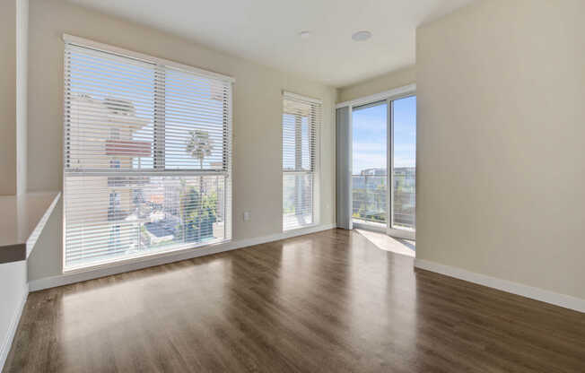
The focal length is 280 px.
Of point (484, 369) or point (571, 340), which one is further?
point (571, 340)

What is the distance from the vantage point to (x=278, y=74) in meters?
4.46

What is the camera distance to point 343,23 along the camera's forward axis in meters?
3.09

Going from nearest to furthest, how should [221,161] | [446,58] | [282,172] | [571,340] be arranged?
[571,340] < [446,58] < [221,161] < [282,172]

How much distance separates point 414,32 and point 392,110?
5.22 feet

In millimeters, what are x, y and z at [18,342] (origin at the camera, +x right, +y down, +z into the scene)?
(-1696, 963, 1761)

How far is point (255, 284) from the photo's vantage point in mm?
2697

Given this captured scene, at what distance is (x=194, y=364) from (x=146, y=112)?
2.65m

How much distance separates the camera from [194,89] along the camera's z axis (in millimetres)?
3570

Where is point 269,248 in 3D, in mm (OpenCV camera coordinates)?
(-321, 875, 3992)

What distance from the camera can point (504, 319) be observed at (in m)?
2.06

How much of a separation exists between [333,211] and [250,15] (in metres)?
3.61

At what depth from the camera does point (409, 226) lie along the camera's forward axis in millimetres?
4605

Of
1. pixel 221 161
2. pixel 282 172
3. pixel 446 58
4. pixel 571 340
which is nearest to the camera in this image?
pixel 571 340

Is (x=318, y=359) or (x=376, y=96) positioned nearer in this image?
(x=318, y=359)

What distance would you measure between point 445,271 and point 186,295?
8.43ft

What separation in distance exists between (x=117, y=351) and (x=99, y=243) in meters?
1.60

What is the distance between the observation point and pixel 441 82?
2.98 metres

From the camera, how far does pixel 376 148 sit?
506cm

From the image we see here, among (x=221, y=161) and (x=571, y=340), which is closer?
(x=571, y=340)

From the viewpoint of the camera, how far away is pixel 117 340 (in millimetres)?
1804

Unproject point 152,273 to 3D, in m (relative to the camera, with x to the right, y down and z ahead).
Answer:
(-1.49, 0.92, 3.03)

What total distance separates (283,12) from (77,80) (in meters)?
2.14
